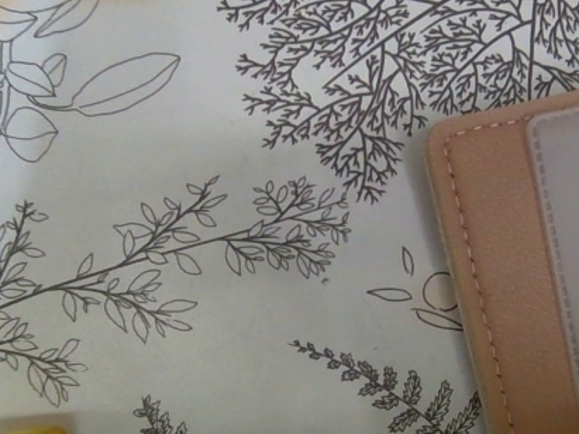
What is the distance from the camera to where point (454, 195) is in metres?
0.095

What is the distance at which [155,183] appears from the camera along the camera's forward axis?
0.100 metres

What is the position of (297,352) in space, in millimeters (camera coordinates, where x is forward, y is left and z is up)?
(96, -2, -24)

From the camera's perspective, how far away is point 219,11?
103 mm

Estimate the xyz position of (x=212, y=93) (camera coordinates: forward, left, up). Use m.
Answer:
(0.101, 0.014, 0.022)

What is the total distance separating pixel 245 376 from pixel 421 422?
32 mm

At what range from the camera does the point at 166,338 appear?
0.097 meters

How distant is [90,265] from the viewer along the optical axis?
3.89 inches

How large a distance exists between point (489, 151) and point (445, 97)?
0.043 ft

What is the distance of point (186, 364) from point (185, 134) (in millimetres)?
41

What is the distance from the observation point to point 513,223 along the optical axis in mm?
95

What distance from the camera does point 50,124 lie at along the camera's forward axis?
101 millimetres

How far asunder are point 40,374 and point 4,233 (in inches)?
1.00

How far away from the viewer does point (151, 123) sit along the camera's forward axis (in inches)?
3.97

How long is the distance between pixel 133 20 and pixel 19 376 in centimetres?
6.6

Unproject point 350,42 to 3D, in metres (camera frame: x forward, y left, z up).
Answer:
(0.102, -0.011, 0.032)

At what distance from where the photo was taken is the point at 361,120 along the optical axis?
0.100 m

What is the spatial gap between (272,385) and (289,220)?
29 millimetres
